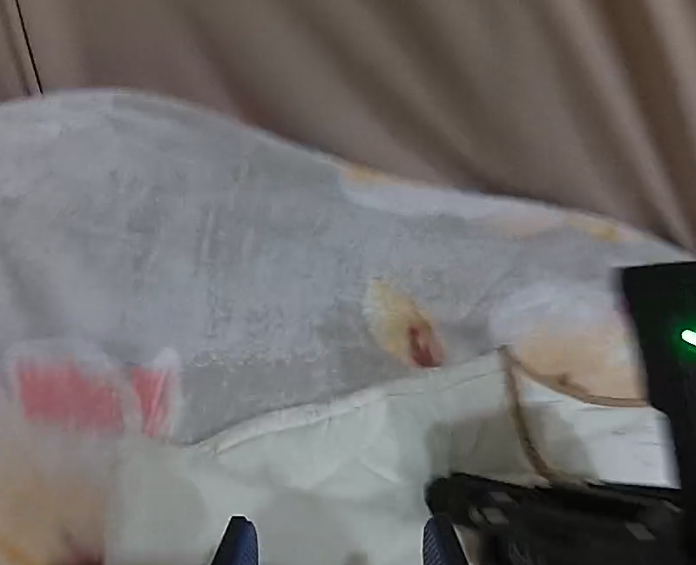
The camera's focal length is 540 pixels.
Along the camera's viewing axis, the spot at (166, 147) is 34.9 centimeters out.
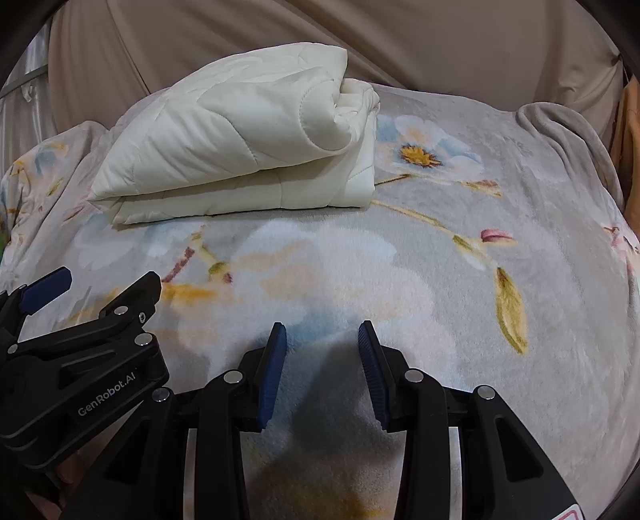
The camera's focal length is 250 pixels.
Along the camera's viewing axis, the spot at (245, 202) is 17.2 centimeters out.
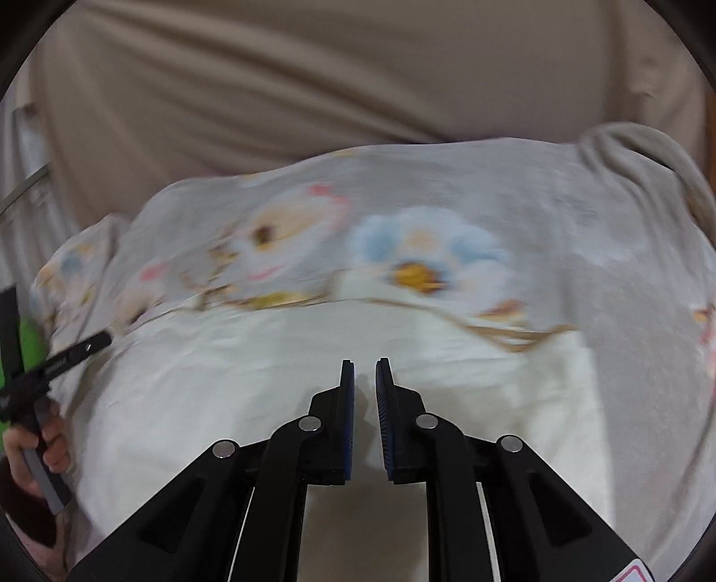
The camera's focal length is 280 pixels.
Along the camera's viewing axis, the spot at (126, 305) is 36.0 centimeters out.
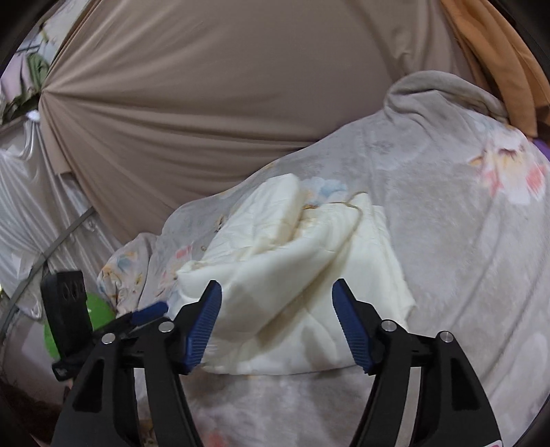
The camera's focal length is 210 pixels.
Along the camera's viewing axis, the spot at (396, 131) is 41.4 centimeters out.
